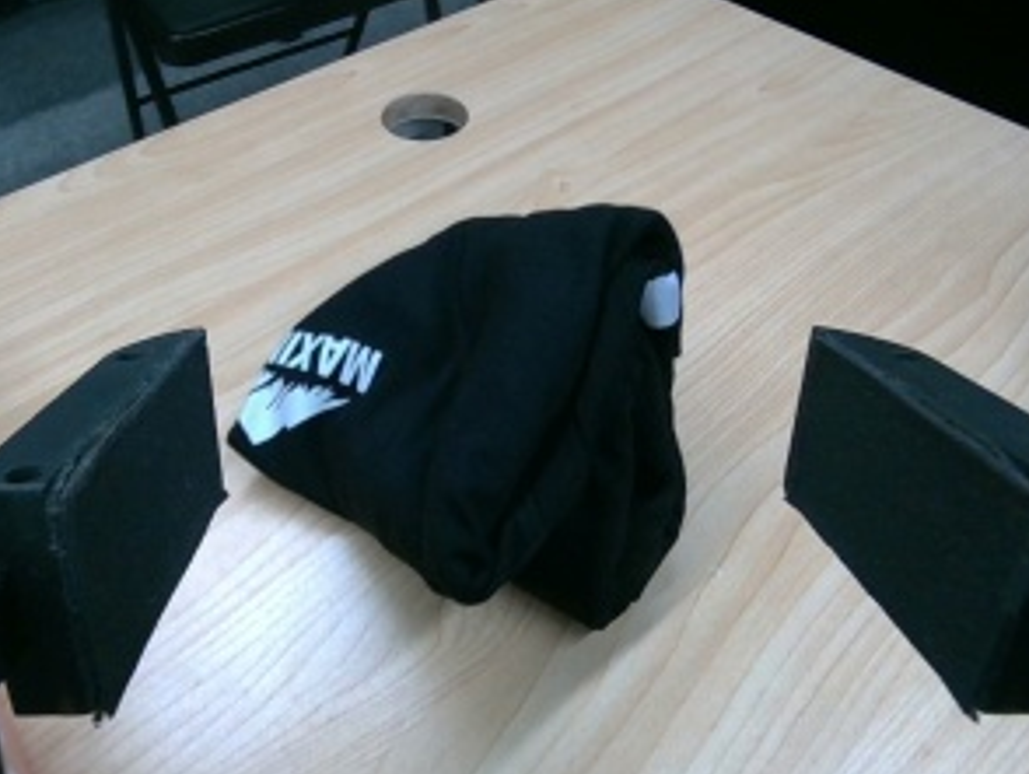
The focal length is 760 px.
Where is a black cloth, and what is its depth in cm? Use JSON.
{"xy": [456, 411], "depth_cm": 21.0}
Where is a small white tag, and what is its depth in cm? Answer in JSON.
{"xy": [663, 288], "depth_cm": 20.9}
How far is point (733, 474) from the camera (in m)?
0.28
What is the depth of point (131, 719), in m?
0.23
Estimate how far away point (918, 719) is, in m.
0.23
